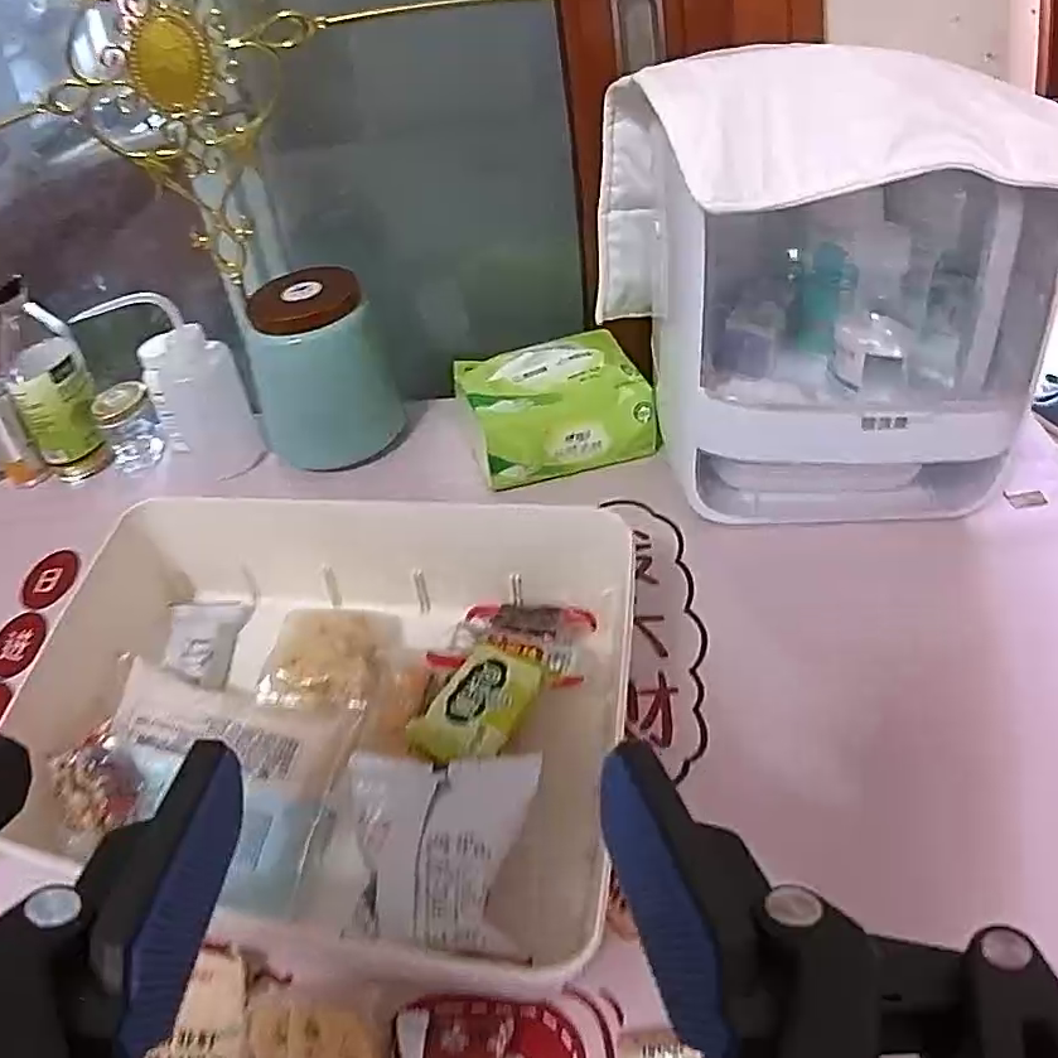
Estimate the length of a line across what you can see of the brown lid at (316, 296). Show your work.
Physical span ≈ 8.4 cm
Opposite edges: (249, 319), (357, 283)
Apparent span = √((357 − 249)² + (319 − 283)²) = 114 px
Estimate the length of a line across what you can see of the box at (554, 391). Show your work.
Physical span ≈ 9.9 cm
Opposite edges: (543, 343), (574, 473)
Apparent span = √((574 − 543)² + (473 − 343)²) = 134 px
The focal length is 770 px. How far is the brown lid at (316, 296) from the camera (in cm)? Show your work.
Depth = focal length × physical span / apparent span = 770 × 8.4 / 114 = 56.7 cm
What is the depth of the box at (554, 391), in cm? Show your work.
Depth = focal length × physical span / apparent span = 770 × 9.9 / 134 = 56.9 cm
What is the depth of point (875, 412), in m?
0.394
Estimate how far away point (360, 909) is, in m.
0.336
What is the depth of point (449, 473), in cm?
59.1
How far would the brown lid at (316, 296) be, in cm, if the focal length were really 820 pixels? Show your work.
Depth = focal length × physical span / apparent span = 820 × 8.4 / 114 = 60.4 cm
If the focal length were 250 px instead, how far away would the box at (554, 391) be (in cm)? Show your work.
Depth = focal length × physical span / apparent span = 250 × 9.9 / 134 = 18.5 cm
